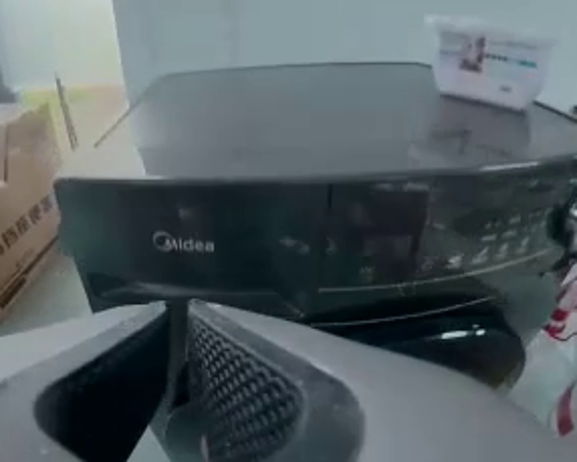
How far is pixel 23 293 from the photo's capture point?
3.236 feet

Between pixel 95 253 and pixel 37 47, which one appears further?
pixel 37 47

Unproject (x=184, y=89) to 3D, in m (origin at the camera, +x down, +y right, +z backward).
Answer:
(-0.220, -0.155, -0.424)

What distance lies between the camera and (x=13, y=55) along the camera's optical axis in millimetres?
929

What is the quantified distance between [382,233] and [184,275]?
15.3 centimetres

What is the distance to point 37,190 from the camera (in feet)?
3.29

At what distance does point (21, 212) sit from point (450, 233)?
135.7 cm

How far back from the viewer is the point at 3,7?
765 millimetres

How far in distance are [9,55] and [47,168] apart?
2.297 feet

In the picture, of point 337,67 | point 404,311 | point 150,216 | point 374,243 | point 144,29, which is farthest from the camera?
point 144,29

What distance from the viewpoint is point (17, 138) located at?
829mm

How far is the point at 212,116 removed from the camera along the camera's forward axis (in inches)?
12.18

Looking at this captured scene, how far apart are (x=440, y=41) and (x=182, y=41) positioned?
77.6 centimetres

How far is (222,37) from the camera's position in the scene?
2.645 feet

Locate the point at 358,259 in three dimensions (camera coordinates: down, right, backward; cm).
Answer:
(2.2, 5.2, -24.5)

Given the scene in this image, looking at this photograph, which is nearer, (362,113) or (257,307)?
(257,307)

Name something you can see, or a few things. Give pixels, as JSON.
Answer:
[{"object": "dark round door", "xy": [477, 333]}]

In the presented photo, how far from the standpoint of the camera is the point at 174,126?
0.28 meters
